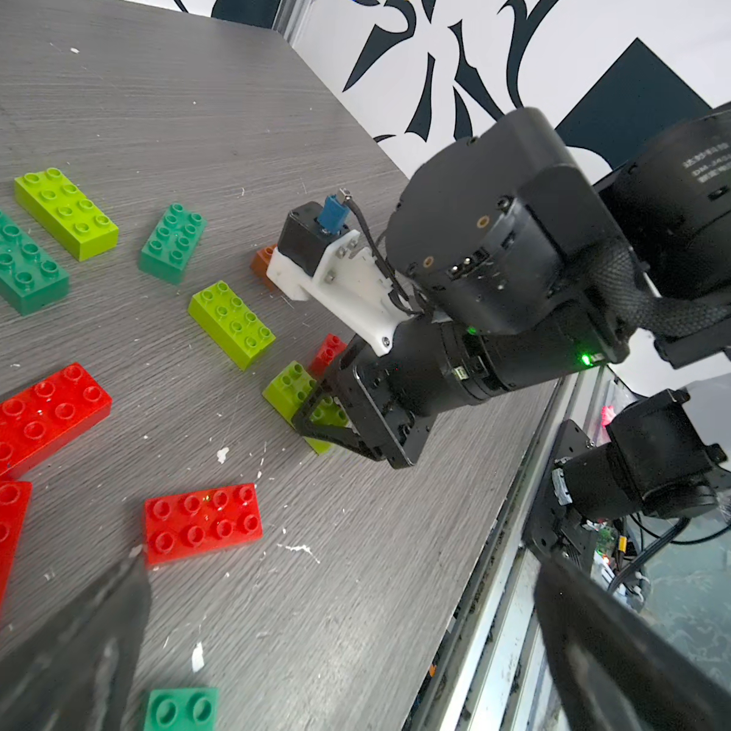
From the camera, how far is the lime brick near (50, 196)? Answer in centimetres. 29.6 cm or so.
In which direction and by how much should the end effector translate sideways to align with the dark green oblong plastic brick near (175, 237)? Answer in centimetres. I'd say 13.0 cm left.
sideways and vertical correction to aim the gripper at the lime brick near (50, 196)? Answer in centimetres. Move 20.6 cm left and 4.8 cm up to align with the lime brick near (50, 196).
To point directly at the dark green oblong plastic brick near (175, 237), which way does the arm need to shift in the wrist camera view, upward or downward? That's a move up.
Along the gripper's pointing direction, how far is the fingertip plane from the dark green oblong plastic brick near (175, 237)? Answer in centimetres. Still 27.7 cm.
